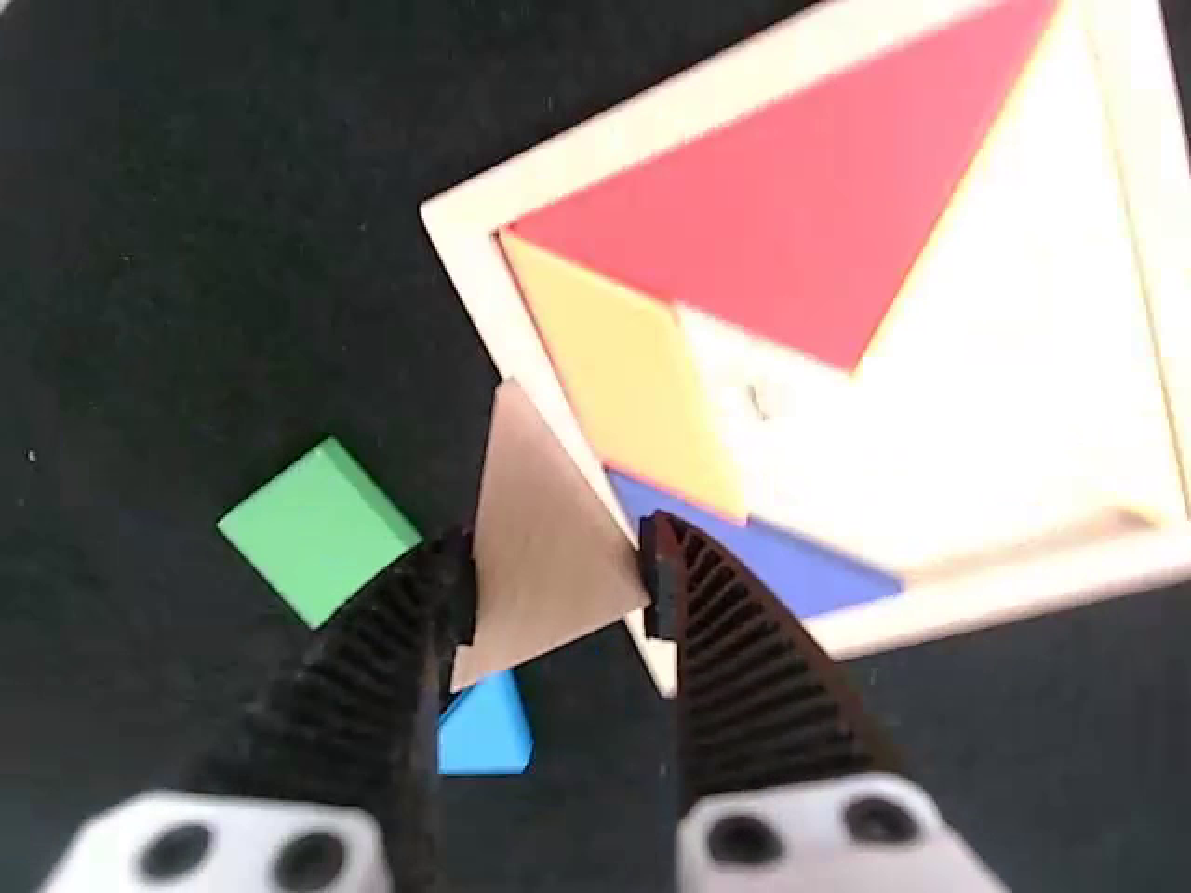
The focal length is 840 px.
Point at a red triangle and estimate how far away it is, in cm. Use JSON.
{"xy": [788, 222], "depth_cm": 15.4}
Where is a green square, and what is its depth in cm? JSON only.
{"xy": [321, 529], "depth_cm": 19.1}
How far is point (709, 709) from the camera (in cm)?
9.1
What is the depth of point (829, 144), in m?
0.148
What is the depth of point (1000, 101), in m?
0.143
